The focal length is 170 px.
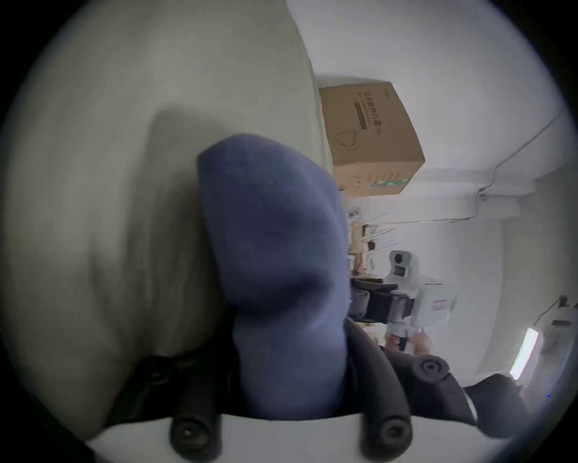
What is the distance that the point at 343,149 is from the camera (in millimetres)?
748

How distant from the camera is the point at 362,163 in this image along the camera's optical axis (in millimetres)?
720

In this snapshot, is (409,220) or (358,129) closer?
(358,129)

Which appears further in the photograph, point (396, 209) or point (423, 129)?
point (396, 209)

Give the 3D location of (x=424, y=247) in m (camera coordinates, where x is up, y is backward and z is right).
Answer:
(-0.261, -2.423, 2.392)

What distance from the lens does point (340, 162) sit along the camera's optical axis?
2.452 feet

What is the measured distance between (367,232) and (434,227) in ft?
4.487

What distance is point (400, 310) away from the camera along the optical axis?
0.169 meters

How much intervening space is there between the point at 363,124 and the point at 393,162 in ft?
0.858

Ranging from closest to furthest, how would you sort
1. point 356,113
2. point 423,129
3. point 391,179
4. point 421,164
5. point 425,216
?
point 421,164
point 356,113
point 391,179
point 423,129
point 425,216

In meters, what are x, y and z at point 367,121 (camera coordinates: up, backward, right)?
(0.582, -0.719, 0.413)

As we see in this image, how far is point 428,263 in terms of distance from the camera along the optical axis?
2.359m

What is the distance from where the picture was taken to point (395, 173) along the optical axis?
2.538 feet

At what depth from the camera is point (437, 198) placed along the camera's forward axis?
7.770 feet

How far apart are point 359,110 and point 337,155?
33.6 cm

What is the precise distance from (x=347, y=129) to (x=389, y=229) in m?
2.423

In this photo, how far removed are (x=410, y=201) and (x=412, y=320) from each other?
318.5 cm

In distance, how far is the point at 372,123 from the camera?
0.710 metres

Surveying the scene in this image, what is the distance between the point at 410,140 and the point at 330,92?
561 mm

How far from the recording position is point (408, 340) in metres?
0.191

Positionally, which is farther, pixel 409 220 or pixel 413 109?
pixel 409 220

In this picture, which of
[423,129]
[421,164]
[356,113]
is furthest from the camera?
[423,129]

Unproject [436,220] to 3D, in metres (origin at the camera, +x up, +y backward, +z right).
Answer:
(0.209, -2.367, 2.684)
